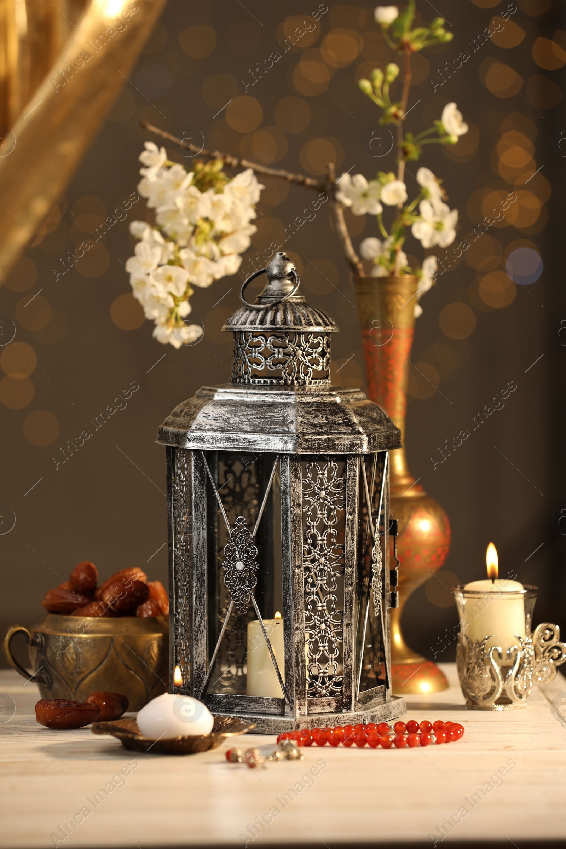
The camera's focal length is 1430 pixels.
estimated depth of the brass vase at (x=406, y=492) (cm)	100.4
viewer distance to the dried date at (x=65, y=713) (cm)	88.1
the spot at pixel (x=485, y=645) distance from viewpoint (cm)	91.7
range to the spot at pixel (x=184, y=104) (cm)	131.4
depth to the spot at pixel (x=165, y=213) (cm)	94.3
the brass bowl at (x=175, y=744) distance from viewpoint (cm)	82.2
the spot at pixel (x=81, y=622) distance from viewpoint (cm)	91.5
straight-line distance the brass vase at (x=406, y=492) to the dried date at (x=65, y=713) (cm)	28.4
